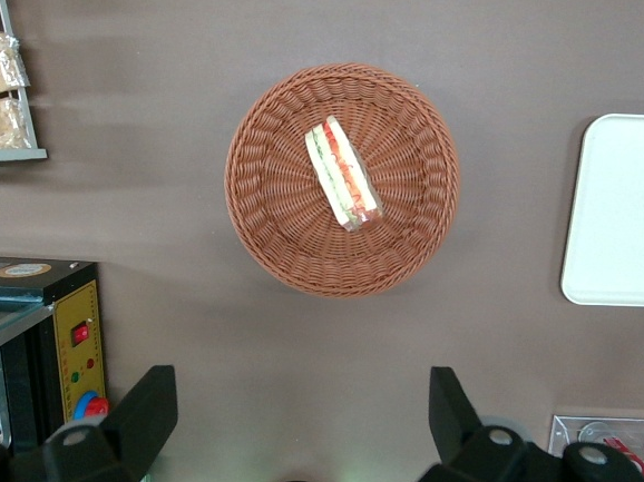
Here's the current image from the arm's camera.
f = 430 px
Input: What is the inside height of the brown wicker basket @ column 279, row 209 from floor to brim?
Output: 0.046 m
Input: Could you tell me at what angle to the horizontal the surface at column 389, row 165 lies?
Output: 1°
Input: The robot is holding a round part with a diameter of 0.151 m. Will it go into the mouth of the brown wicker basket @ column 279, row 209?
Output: yep
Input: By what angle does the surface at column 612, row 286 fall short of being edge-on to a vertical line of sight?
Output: 88°
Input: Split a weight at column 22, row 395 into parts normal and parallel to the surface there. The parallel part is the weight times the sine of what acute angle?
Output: 2°
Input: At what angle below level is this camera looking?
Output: 76°
